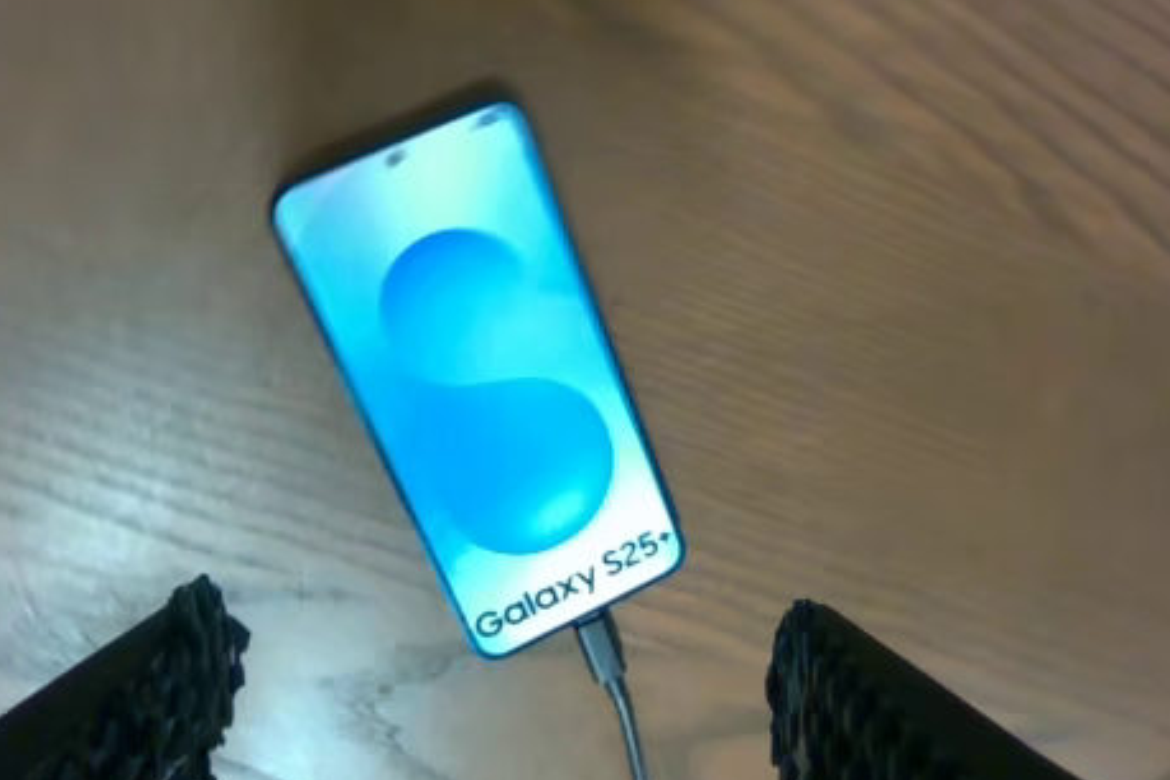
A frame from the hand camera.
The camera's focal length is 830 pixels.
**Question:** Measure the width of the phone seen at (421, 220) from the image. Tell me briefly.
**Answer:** About 7 cm.

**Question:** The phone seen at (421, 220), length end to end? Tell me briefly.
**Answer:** 16 cm, roughly.

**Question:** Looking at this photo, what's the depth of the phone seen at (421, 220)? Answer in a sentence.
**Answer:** It's roughly 23 cm from the lens.

